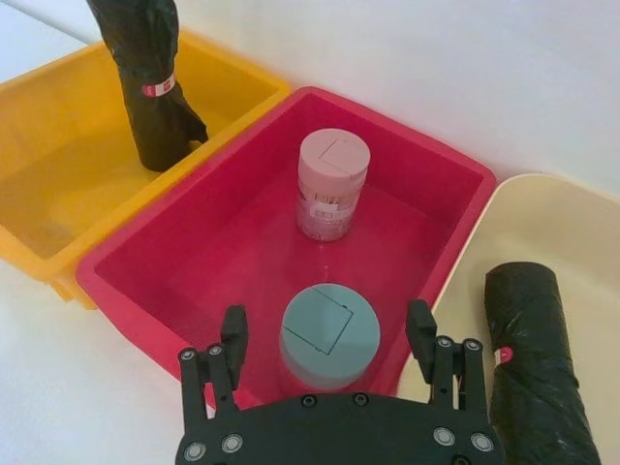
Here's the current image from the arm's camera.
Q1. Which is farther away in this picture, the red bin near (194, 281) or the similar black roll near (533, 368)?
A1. The red bin is the more distant one.

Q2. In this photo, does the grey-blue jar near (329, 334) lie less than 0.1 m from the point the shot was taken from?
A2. no

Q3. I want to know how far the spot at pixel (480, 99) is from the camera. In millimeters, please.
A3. Estimated at 284 mm.

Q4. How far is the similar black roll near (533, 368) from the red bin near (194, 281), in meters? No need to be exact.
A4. I'd say 0.24 m.

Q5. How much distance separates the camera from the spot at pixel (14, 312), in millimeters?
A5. Looks like 264 mm.

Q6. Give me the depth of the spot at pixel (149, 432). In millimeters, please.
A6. 233 mm.

